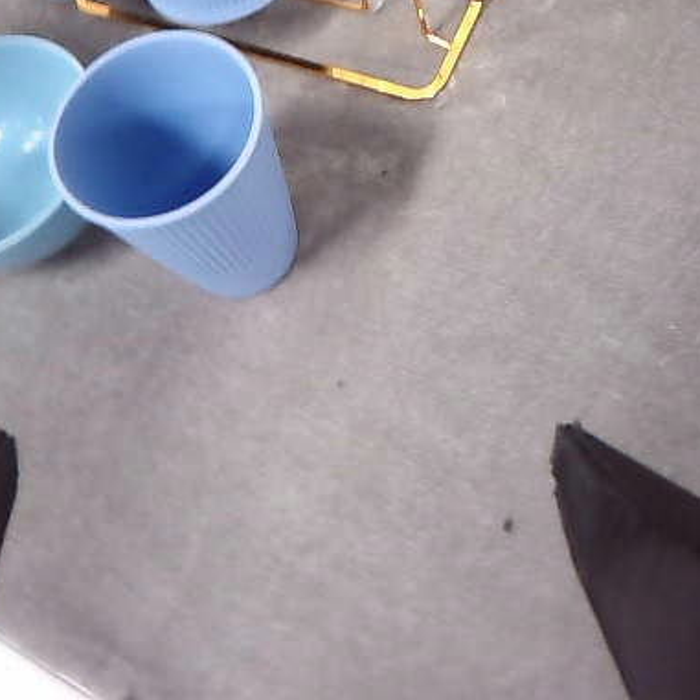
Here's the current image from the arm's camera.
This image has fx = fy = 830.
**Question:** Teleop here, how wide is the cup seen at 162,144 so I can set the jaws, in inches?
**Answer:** It measures about 3.9 in.

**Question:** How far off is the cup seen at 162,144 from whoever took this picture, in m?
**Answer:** Estimated at 0.351 m.

